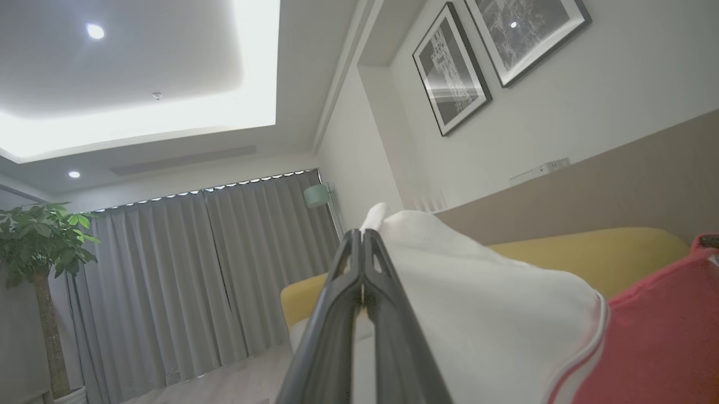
Measured in 3D, the distance from the spot at (376, 37) to the spot at (401, 83) is 0.37 meters.
The spot at (227, 68) appears at a camera distance of 2.12 meters.
From where the picture was taken, the spot at (401, 83) is about 2.07 meters away.
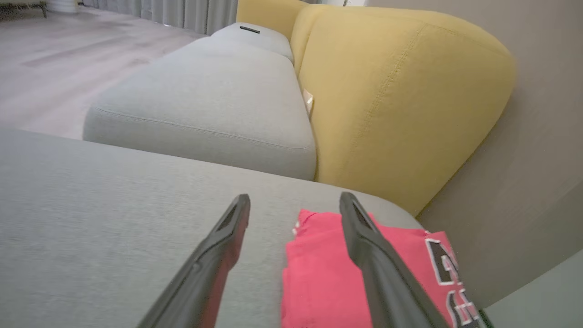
Measured in 3D, the distance from the spot at (317, 176) to the spot at (130, 88) is 0.51 meters.
The spot at (375, 213) appears at a camera distance of 0.39 meters.
From where the picture was taken, the spot at (317, 176) is about 0.62 meters away.
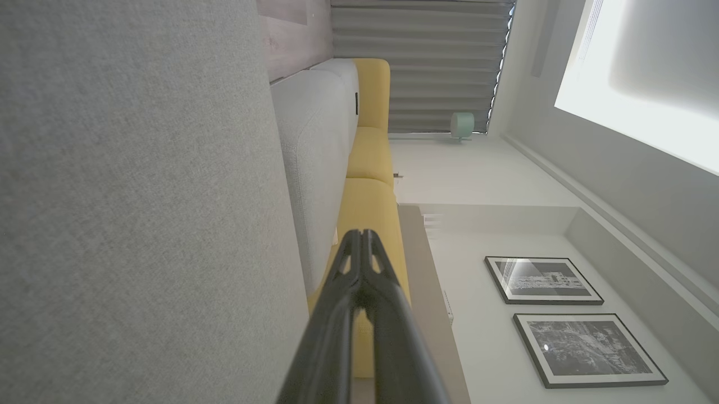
Measured in 3D, the distance from the spot at (544, 330) to the spot at (374, 300) is 1.85 meters.
The spot at (374, 300) appears at a camera distance of 0.07 meters.
From where the picture was taken, the spot at (372, 40) is about 3.26 meters away.
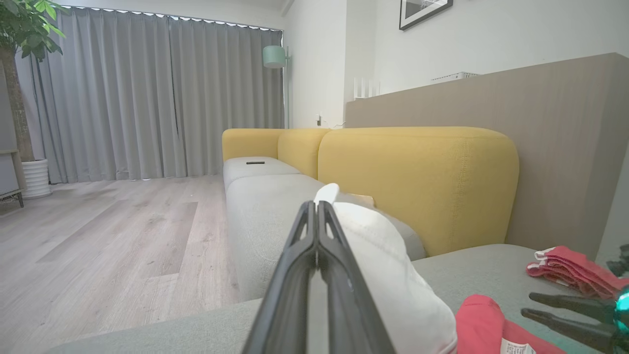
Measured in 3D, the distance from the spot at (71, 257) to the spot at (126, 163) is 2.36 meters.
The spot at (337, 48) appears at a camera distance of 1.99 meters.
From where the picture was taken, the spot at (126, 163) is about 3.11 meters away.
